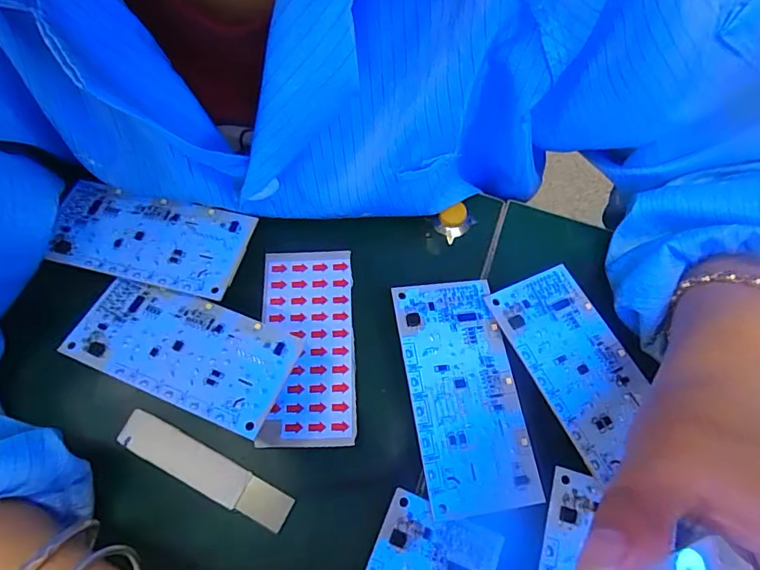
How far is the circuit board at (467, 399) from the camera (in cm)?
24.3
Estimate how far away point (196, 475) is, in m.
0.24
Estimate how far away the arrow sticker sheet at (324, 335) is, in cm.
26.8
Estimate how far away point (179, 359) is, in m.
0.25
